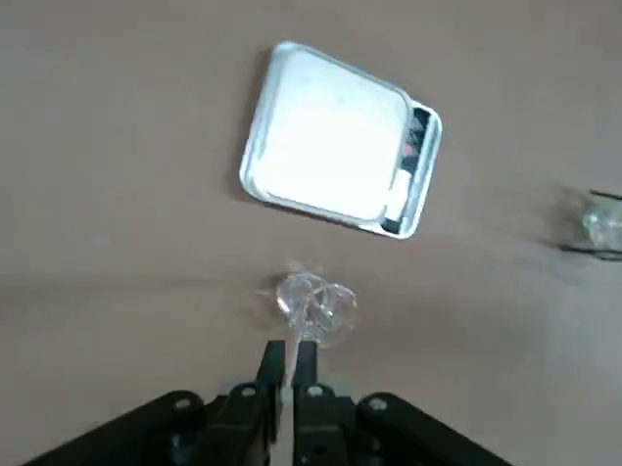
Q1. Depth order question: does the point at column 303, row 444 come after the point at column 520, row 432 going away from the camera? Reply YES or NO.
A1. NO.

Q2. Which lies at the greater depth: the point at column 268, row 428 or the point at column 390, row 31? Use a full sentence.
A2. Comparing the point at column 390, row 31 and the point at column 268, row 428, the more distant object is the point at column 390, row 31.

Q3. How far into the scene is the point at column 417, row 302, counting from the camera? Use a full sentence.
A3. The point at column 417, row 302 appears at a camera distance of 463mm.

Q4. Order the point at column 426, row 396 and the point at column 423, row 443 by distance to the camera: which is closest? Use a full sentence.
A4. Comparing the point at column 426, row 396 with the point at column 423, row 443, the nearer to the camera is the point at column 423, row 443.

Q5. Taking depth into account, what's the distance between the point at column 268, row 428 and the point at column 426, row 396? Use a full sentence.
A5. From the point at column 268, row 428 to the point at column 426, row 396 it is 431mm.

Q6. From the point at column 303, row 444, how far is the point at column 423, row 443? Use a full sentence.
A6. A straight line from the point at column 303, row 444 to the point at column 423, row 443 would be 28mm long.

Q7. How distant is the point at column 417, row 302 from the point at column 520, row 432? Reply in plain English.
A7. Straight-line distance, the point at column 520, row 432 to the point at column 417, row 302: 308mm.

